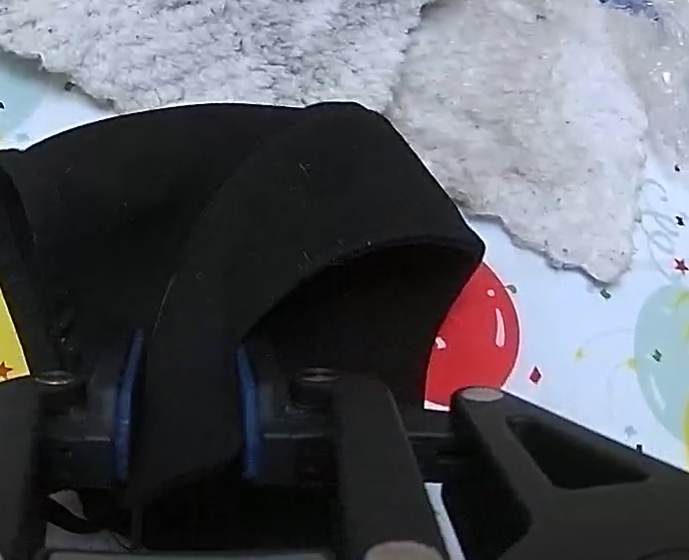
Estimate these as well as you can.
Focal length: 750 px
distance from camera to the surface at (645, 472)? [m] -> 0.082 m.
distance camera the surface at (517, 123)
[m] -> 0.233 m.
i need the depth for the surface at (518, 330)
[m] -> 0.201 m.
